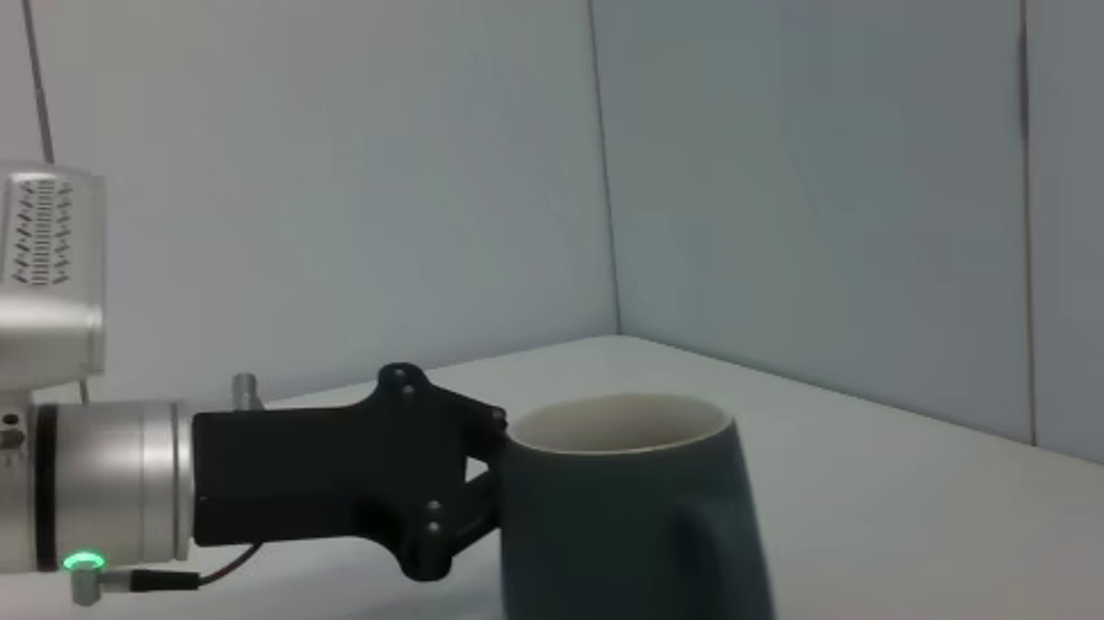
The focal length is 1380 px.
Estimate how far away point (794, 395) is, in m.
0.817
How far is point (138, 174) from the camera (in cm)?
83.4
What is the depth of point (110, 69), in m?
0.819
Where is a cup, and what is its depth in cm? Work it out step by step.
Pixel: (639, 602)
Endpoints: (504, 569), (758, 531)
Size in pixels = sqrt((758 - 504)**2 + (569 - 531)**2) = 257 px
Real size ~ 8.9 cm
Depth = focal length * real size / size in pixels = 1380 * 8.9 / 257 = 47.8 cm
